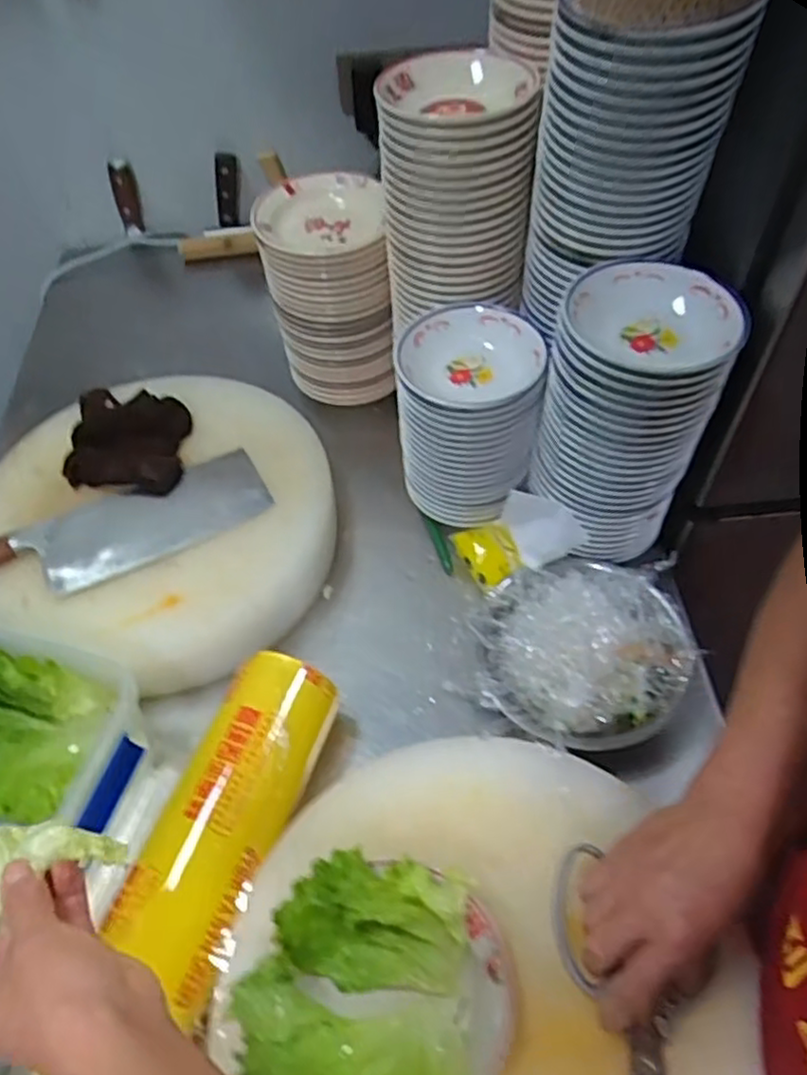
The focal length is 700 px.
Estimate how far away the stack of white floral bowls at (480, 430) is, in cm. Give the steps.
Opposite edges: (470, 304), (470, 527)
Real size: about 22.7 cm
Apparent size = 527 - 304 = 223 px
Depth = focal length * real size / apparent size = 700 * 22.7 / 223 = 71.3 cm
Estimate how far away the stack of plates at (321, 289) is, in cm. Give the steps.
Opposite edges: (314, 173), (330, 405)
Real size: about 27.6 cm
Apparent size = sqrt((330 - 314)^2 + (405 - 173)^2) = 233 px
Depth = focal length * real size / apparent size = 700 * 27.6 / 233 = 82.9 cm
